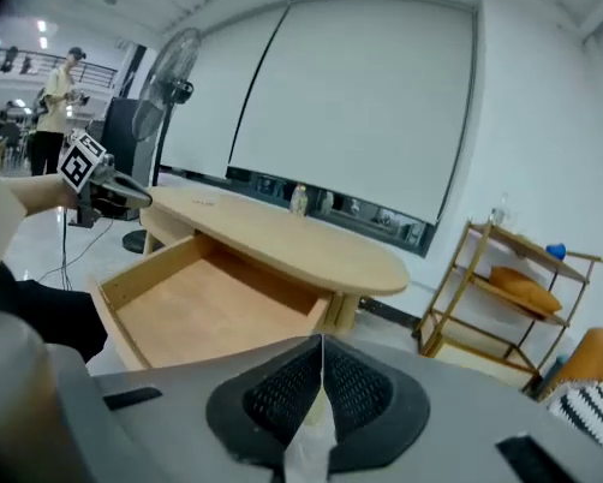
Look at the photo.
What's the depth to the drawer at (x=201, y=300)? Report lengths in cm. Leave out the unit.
32.3

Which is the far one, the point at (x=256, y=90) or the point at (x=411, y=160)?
point at (x=256, y=90)

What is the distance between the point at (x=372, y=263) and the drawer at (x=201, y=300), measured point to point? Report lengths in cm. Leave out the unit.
37.2

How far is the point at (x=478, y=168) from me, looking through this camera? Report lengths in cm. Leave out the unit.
63.2

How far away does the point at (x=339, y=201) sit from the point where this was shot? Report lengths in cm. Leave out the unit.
132.2

